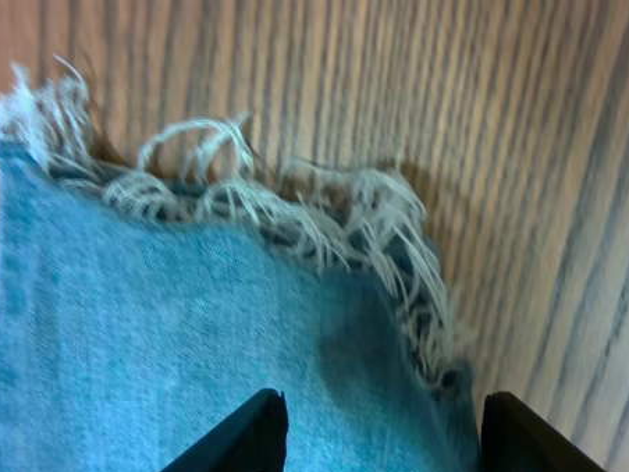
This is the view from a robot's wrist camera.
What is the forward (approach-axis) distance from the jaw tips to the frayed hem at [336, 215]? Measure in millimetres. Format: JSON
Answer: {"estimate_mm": 35}
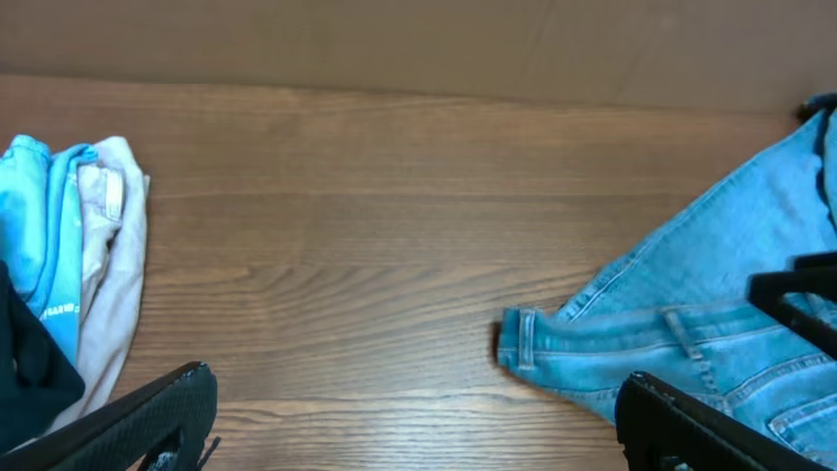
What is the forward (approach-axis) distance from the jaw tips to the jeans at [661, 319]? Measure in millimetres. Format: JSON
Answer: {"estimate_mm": 250}
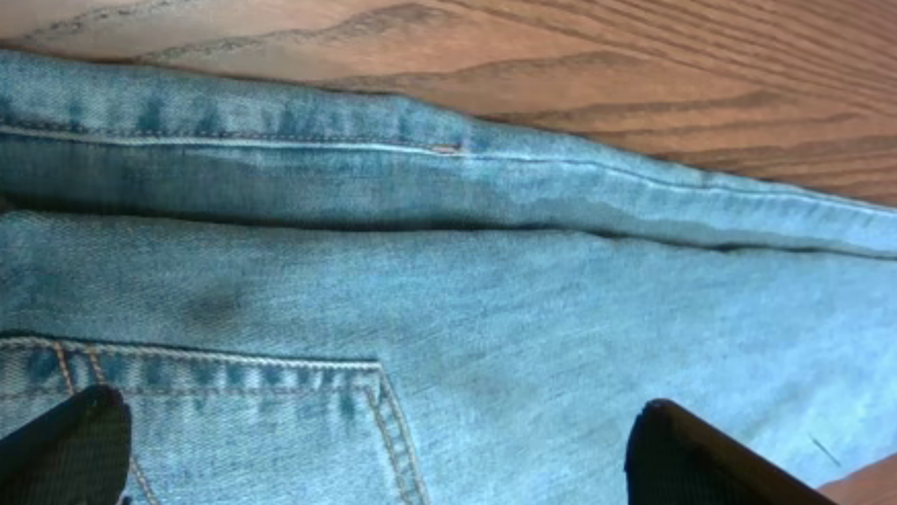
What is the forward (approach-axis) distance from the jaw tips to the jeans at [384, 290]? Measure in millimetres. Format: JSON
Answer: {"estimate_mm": 102}
